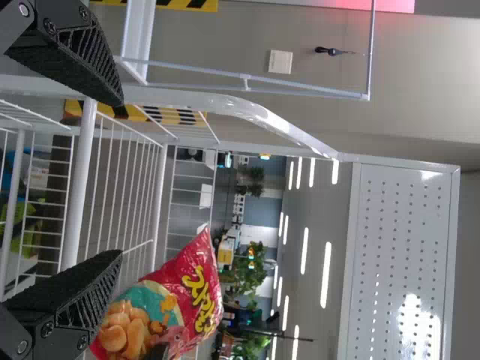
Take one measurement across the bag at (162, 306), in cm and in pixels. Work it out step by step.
Real size ≈ 12.8 cm
Edge pixels: (141, 278), (194, 347)
Apparent size = √((194 - 141)² + (347 - 278)²) = 87 px
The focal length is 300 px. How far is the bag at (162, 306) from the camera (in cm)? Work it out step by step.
Distance from the camera = focal length · real size / apparent size = 300 · 12.8 / 87 = 44.1 cm
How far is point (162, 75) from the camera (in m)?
1.575
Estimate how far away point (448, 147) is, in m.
1.604
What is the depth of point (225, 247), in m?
8.212
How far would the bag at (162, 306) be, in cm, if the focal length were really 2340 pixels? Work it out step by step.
Distance from the camera = focal length · real size / apparent size = 2340 · 12.8 / 87 = 344.3 cm
